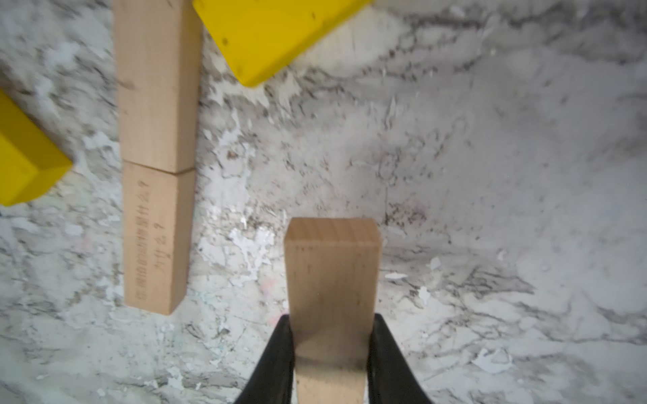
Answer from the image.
- What is the lateral distance, with direction, from the gripper tips to the yellow block at pixel (x=261, y=31)?
- Left by 1.0 in
- You're looking through the wrist camera. How would you move to aim straight at the tan block at pixel (x=158, y=192)?
- Left by 3.0 in / up by 1.8 in
- What distance along the pointing axis separates the jaws from the yellow block at pixel (x=261, y=31)?
- Roughly 1.5 in
- According to the camera on the gripper, do we move up or down to point at the yellow block at pixel (x=261, y=31)?
- Up
